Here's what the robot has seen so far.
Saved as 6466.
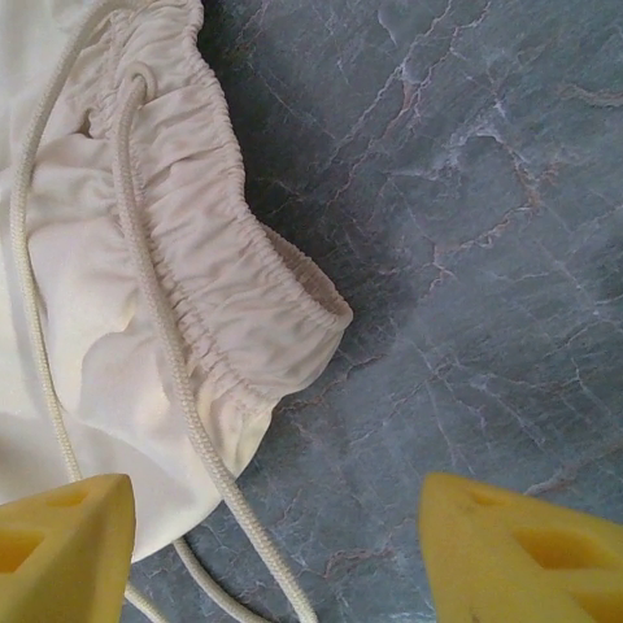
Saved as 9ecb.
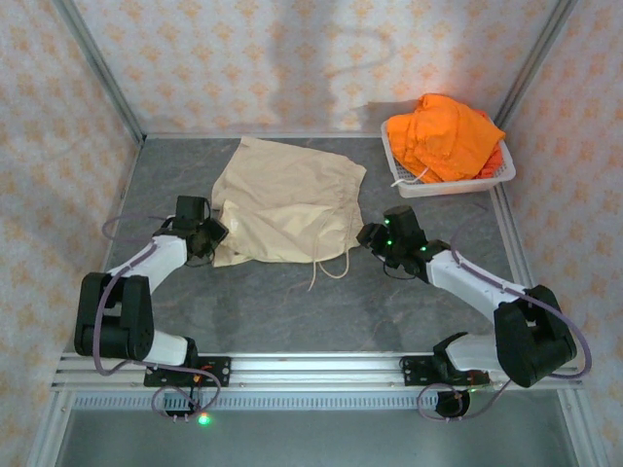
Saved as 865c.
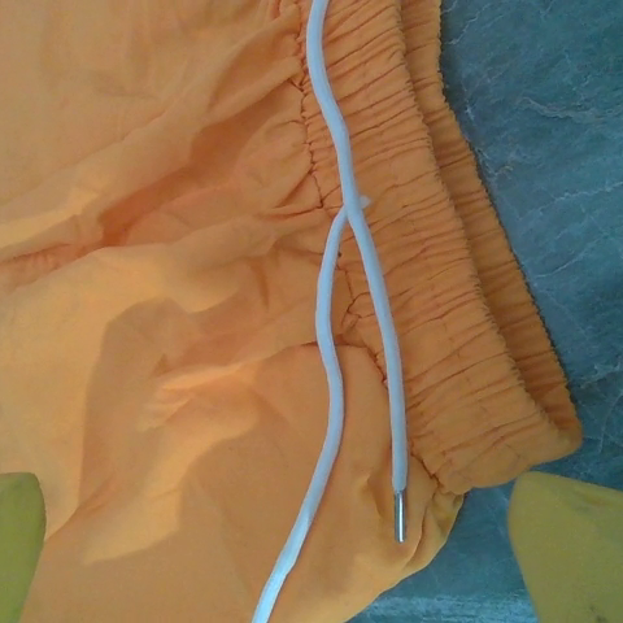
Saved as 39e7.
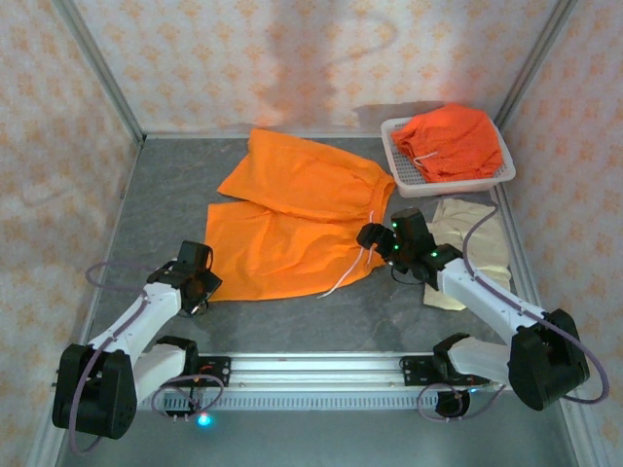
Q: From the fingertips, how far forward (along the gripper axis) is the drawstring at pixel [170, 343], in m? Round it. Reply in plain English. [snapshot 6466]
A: For the fingertips to be even with the drawstring at pixel [170, 343], the arm must advance 0.06 metres.
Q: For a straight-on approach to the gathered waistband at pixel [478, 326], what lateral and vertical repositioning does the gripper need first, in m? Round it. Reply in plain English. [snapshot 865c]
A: For the TCP to aim directly at the gathered waistband at pixel [478, 326], the required in-plane correction is 0.06 metres to the right and 0.00 metres up.
